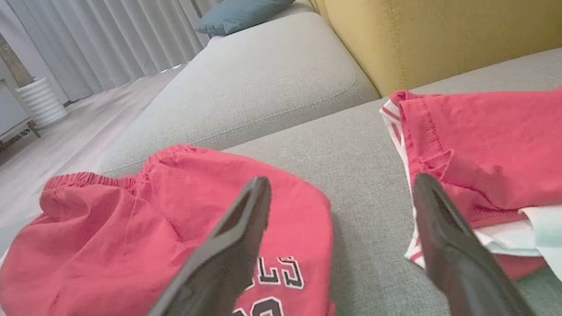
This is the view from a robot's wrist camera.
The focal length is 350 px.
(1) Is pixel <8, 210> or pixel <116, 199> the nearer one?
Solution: pixel <116, 199>
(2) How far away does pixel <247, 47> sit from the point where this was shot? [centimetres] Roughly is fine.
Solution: 109
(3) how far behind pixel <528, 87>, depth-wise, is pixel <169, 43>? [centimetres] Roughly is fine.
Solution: 345
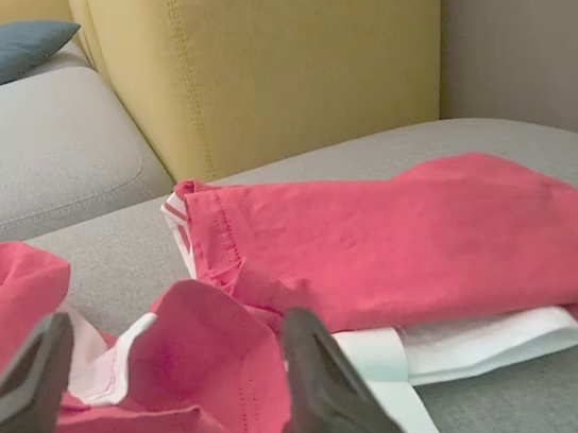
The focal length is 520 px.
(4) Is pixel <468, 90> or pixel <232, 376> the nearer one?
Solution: pixel <232, 376>
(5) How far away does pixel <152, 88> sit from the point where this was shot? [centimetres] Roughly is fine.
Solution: 65
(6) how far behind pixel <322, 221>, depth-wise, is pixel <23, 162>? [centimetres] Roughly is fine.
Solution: 39
